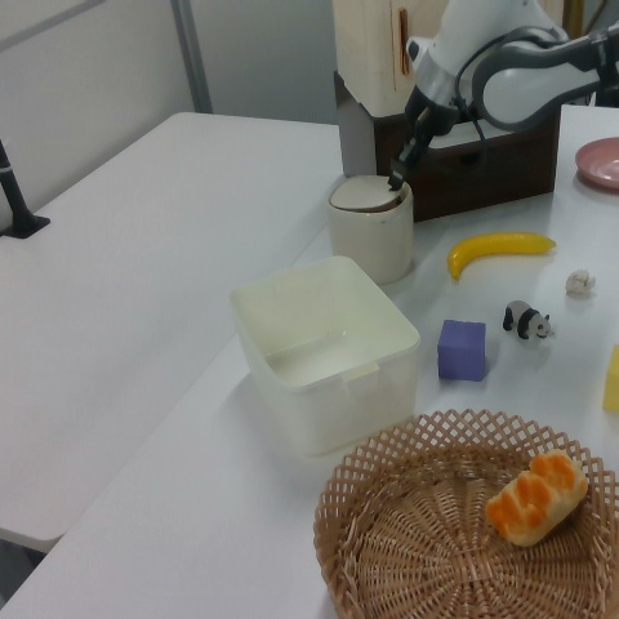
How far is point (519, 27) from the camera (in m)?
0.99
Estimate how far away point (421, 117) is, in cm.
109.2
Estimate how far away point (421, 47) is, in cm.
107.7
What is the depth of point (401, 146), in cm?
115.5
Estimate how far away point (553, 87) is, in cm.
91.3
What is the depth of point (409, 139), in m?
1.12
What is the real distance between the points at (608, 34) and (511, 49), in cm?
11.3
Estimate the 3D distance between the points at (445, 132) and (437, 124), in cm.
2.3
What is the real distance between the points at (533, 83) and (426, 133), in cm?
22.3
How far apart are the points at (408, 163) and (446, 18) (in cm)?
20.4
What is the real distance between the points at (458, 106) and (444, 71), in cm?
5.7
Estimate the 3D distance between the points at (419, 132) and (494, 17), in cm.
19.5
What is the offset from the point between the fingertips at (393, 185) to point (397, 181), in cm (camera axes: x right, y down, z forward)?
0.6, -0.2, -2.4
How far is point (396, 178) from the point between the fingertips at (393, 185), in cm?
2.7
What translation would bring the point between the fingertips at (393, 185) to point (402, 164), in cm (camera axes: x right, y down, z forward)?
1.1, -1.3, -10.1
